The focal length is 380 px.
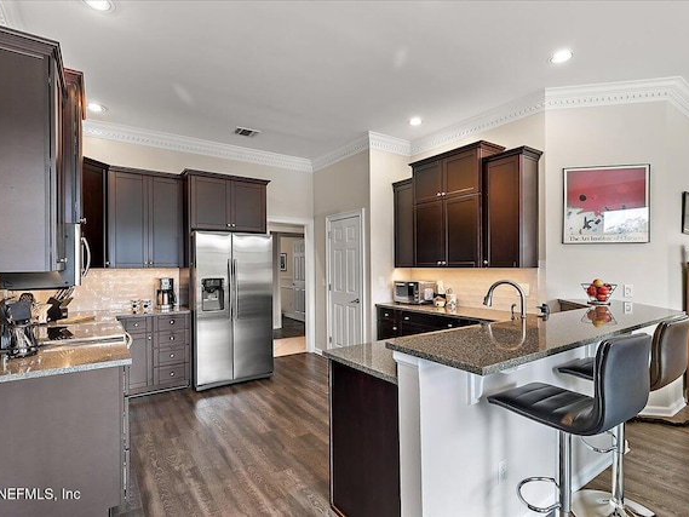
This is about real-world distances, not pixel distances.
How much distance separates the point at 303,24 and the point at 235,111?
1.71 m

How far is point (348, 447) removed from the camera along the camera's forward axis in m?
2.01

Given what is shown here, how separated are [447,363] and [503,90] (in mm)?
3231

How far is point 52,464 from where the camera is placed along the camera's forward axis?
1.83 m

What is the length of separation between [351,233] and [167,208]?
2336 mm

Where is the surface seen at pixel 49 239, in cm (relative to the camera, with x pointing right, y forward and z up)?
(-142, 181, 9)

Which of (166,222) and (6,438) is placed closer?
(6,438)

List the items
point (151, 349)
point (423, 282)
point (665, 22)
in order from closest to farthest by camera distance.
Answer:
point (665, 22) → point (151, 349) → point (423, 282)

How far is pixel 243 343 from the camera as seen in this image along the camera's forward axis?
4531mm

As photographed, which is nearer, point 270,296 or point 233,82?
point 233,82

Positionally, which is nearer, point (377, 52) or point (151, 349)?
point (377, 52)

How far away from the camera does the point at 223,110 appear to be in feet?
13.4

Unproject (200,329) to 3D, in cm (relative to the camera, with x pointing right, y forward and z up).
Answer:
(-162, 426, -80)

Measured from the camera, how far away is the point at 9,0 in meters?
2.30

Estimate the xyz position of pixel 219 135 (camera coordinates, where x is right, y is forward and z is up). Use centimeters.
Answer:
(-159, 483, 157)

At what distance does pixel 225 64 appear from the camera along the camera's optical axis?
314 centimetres

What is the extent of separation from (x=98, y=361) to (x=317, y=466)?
5.17 feet

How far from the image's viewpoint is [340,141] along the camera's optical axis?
203 inches

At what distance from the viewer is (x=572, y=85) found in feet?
11.8

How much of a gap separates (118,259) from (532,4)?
174 inches

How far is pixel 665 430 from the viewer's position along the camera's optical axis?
10.6ft

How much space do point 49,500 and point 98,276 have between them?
3031 mm

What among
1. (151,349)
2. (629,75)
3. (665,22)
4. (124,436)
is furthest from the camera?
(151,349)
